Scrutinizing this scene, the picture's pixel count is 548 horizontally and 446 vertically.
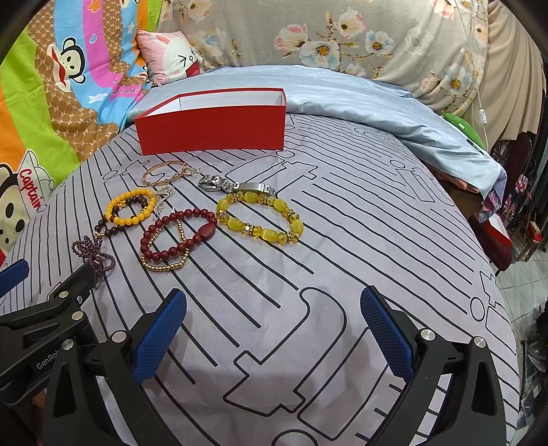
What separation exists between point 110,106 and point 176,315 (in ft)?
2.14

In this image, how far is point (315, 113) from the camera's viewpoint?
1.420 ft

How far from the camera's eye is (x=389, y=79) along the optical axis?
889 millimetres

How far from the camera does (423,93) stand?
0.84 m

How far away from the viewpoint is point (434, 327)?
115 mm

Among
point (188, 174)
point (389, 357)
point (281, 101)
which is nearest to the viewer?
point (389, 357)

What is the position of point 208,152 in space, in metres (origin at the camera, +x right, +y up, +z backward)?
(-0.092, 0.100, -0.284)

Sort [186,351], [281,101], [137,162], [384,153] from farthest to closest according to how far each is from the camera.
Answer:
[281,101] > [384,153] > [137,162] > [186,351]

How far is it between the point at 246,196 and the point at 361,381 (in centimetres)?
18.4

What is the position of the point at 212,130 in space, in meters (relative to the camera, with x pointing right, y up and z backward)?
(-0.085, 0.129, -0.271)

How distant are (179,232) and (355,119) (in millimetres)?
440

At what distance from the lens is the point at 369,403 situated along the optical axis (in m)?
0.08

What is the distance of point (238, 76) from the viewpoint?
769 mm

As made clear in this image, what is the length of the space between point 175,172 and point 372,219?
0.23 metres

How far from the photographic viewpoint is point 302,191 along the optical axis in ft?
0.74

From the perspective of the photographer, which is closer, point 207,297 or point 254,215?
point 207,297

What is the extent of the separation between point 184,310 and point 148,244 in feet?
0.27

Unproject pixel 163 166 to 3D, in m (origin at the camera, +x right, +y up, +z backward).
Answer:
(-0.152, 0.079, -0.263)

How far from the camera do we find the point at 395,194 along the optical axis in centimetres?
22.8

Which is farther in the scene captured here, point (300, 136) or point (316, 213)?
point (300, 136)

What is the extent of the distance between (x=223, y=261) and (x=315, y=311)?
0.253ft

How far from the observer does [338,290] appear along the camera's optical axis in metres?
0.14

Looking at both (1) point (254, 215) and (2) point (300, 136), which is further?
(2) point (300, 136)
